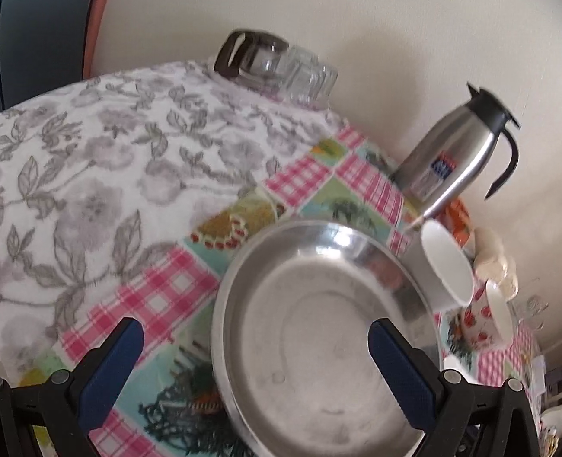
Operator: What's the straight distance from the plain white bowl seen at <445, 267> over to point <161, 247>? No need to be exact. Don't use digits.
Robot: three hundred fifty-one millimetres
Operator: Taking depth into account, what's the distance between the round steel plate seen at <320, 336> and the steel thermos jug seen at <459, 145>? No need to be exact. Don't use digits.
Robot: three hundred ninety-four millimetres
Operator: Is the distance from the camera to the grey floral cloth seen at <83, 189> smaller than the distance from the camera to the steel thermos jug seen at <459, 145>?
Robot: yep
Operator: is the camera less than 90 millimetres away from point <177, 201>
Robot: nope
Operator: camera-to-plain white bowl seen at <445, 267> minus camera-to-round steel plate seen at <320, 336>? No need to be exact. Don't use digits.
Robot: one hundred eight millimetres
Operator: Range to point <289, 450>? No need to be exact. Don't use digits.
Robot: one hundred thirty-four millimetres
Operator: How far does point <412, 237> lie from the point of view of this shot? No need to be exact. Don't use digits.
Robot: three hundred eighty-three millimetres
